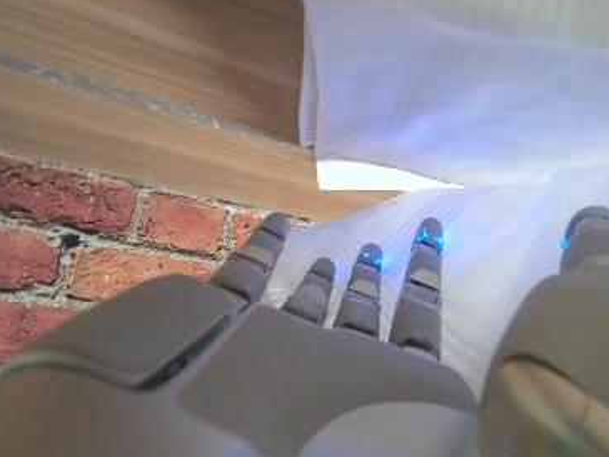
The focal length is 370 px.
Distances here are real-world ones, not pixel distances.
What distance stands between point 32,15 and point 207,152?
5.65 inches

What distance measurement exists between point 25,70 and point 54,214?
0.265 m

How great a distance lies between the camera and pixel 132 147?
0.357 m

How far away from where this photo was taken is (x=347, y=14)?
12.7 centimetres

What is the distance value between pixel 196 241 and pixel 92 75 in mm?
283

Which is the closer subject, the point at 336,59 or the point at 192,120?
the point at 336,59

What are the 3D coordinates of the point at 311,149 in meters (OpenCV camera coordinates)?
(0.007, -0.052, 0.269)

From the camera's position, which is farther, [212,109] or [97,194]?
[97,194]

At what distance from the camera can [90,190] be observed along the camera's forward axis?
1.613 ft

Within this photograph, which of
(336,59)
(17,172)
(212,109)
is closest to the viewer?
(336,59)

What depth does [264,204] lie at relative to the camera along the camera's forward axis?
491 mm

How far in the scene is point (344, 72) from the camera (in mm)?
157

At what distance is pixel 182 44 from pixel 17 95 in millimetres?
172

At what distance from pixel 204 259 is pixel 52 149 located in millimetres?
175

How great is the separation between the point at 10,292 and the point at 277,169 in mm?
324

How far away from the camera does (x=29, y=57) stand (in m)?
0.232

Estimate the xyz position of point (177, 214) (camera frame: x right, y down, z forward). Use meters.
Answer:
(-0.147, -0.015, 0.504)

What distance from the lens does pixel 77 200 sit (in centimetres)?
48.8

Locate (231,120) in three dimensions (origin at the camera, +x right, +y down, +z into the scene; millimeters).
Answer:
(-43, -63, 254)

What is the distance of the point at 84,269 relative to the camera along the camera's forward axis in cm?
47.9

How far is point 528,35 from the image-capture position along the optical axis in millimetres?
107

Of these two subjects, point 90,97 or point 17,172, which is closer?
point 90,97

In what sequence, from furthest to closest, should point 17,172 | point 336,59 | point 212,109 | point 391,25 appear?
point 17,172 > point 212,109 > point 336,59 > point 391,25
